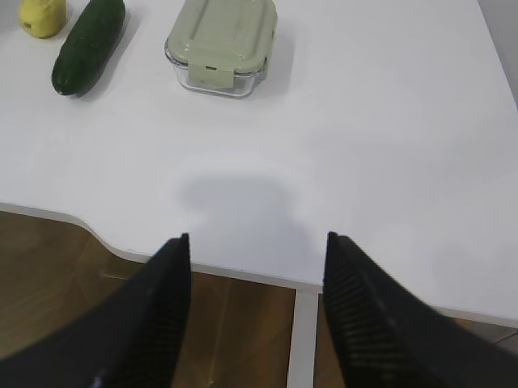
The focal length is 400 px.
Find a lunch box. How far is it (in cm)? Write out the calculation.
Pixel: (222, 44)
Edges: (164, 49), (271, 49)
Size in the image = 271 - 164 = 107 px
True size ≈ 10.9 cm
Depth = focal length · true size / size in the image = 400 · 10.9 / 107 = 40.7 cm
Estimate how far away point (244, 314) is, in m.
1.11
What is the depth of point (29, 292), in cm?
110.0
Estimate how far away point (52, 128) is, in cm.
39.2
